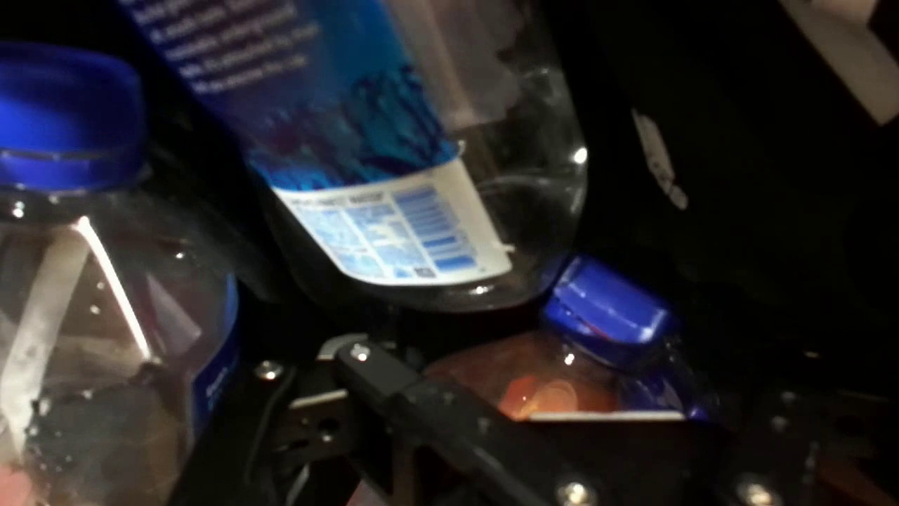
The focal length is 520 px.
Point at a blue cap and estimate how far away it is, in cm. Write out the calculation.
Position in the image: (63, 116)
Edge pixels: (74, 48), (74, 195)
Size in pixels = 195 − 48 = 147 px
True size ≈ 2.7 cm
Depth = focal length × true size / size in pixels = 520 × 2.7 / 147 = 9.6 cm
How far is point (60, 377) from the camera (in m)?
0.100
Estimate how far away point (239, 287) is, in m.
0.140
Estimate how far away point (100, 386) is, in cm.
10.3
